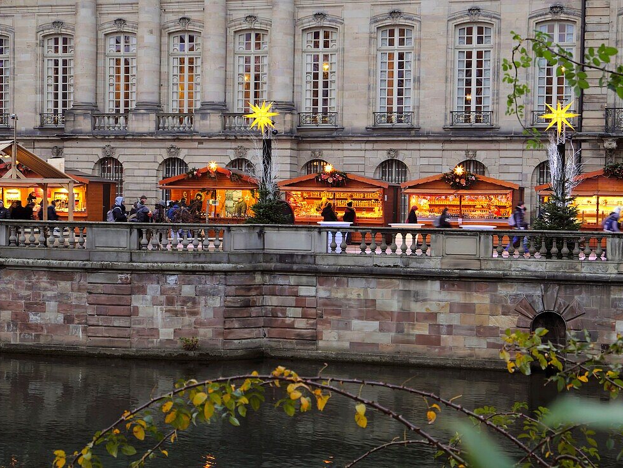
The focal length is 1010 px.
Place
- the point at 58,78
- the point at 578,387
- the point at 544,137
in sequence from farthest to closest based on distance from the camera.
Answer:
1. the point at 58,78
2. the point at 544,137
3. the point at 578,387

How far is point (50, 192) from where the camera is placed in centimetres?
3859

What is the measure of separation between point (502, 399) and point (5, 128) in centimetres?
2836

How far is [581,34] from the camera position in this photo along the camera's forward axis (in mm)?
36504

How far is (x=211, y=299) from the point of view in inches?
948

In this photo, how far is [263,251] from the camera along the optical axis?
24363 mm

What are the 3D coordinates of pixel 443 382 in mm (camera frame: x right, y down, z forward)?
(2863, 3209, 22008)

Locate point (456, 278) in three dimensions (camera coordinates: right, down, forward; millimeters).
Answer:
(3318, 1009, 23256)

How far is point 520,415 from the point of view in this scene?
6.64m

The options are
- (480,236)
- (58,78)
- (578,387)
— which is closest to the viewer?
(578,387)

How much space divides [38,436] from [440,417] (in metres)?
7.28

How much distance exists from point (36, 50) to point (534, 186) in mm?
20952

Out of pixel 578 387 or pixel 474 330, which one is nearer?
pixel 578 387

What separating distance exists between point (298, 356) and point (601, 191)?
552 inches

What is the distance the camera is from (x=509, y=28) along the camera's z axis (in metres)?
37.5

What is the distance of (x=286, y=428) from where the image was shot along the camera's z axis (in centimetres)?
1844

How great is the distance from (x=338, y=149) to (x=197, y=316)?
16426 mm

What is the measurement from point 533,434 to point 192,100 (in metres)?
35.5

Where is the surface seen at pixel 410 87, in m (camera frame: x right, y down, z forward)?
(3.79, -5.57, 38.68)

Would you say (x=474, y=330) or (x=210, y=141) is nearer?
(x=474, y=330)

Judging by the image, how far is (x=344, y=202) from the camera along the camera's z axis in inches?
1426

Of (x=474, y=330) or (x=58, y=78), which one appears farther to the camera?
(x=58, y=78)

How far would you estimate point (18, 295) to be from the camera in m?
24.8
